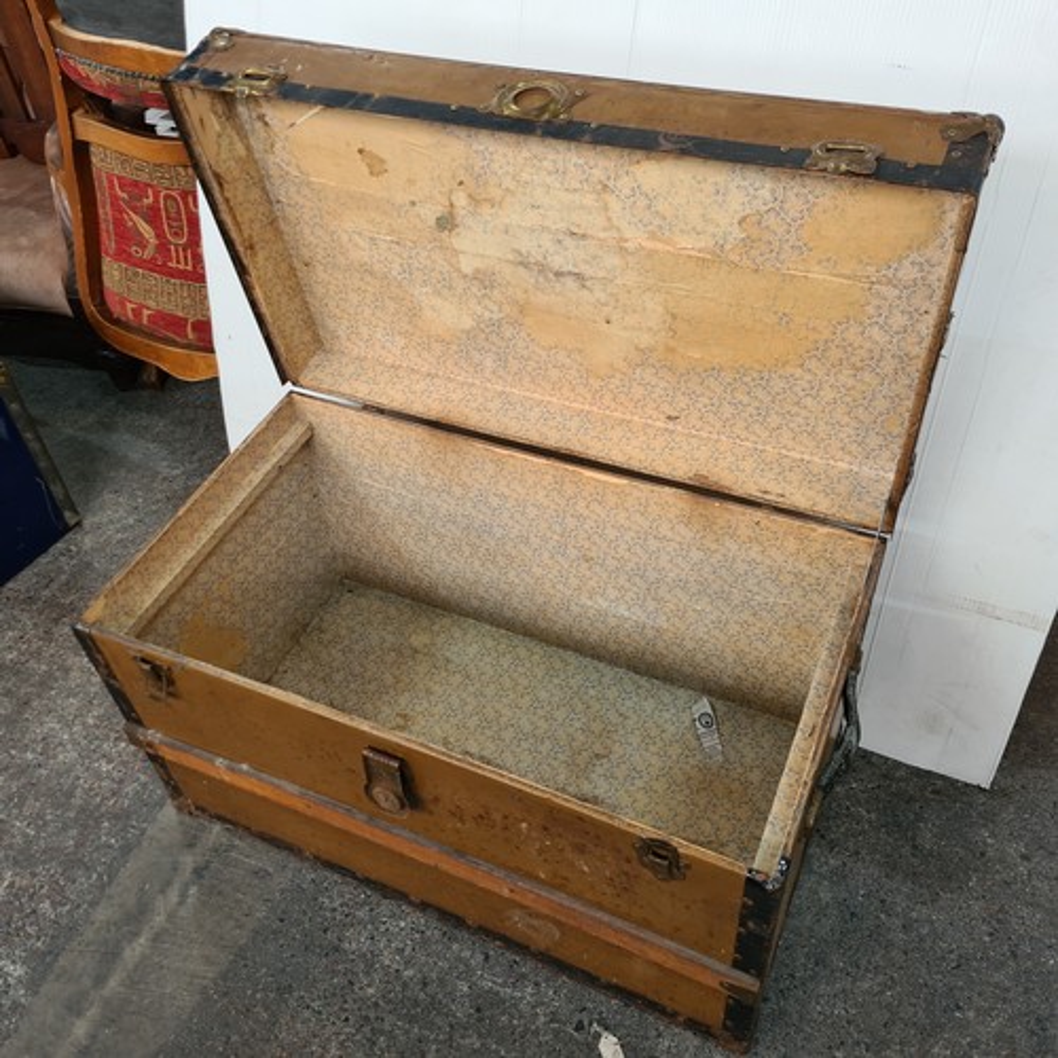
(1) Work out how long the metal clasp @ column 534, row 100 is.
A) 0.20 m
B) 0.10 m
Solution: B
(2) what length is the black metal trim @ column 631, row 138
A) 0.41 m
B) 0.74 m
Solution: B
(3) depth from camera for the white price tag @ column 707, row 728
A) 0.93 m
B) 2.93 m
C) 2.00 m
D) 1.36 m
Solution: C
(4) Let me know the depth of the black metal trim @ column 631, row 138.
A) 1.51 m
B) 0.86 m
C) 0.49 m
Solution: A
